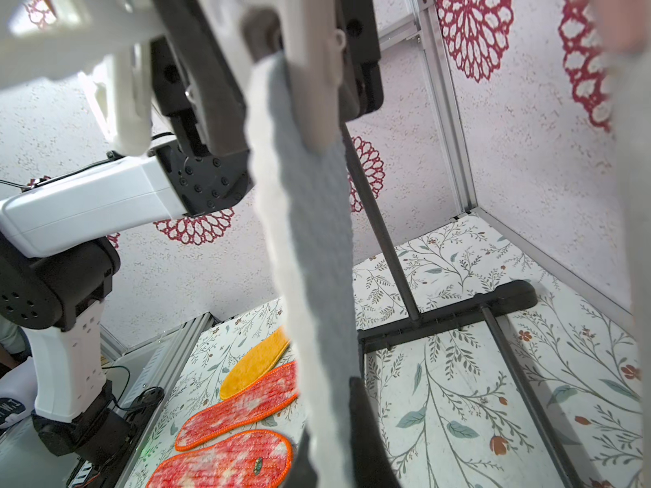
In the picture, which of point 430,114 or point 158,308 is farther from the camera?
point 158,308

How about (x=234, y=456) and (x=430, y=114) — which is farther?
(x=430, y=114)

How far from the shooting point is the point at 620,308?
0.311 m

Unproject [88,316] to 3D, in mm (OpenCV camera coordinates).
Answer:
(-287, 82, 350)

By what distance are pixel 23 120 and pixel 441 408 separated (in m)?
0.882

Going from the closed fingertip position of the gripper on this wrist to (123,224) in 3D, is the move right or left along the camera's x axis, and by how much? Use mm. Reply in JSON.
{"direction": "left", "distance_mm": 186}

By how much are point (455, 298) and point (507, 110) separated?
0.911ft

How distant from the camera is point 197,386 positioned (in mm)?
555

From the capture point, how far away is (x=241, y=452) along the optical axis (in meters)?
0.383

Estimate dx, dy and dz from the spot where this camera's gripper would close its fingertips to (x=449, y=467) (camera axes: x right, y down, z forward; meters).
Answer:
(0.118, 0.158, 0.173)

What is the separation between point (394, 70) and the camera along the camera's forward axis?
534mm

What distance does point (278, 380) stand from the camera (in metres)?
0.454

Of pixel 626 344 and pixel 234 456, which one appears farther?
pixel 234 456

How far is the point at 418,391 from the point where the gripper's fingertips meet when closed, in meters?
0.299

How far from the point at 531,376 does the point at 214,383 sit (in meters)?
0.518

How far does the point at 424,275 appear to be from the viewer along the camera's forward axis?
19.77 inches

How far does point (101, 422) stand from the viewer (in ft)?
1.563

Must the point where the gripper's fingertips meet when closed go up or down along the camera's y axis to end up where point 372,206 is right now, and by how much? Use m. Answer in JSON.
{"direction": "up", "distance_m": 0.090}

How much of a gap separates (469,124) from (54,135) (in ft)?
2.756

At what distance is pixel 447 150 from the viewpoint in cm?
59.1

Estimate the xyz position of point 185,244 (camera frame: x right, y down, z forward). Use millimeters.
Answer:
(-346, 0, 701)

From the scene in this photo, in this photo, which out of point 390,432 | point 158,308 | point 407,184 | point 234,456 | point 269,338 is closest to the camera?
point 390,432

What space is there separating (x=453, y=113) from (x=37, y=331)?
713 millimetres

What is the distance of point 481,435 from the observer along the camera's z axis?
27.5cm

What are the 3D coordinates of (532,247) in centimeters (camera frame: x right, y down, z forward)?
(35.4, 0.6, 44.4)

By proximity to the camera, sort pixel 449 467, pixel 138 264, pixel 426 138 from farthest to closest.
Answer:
pixel 138 264, pixel 426 138, pixel 449 467

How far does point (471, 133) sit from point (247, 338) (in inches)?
23.99
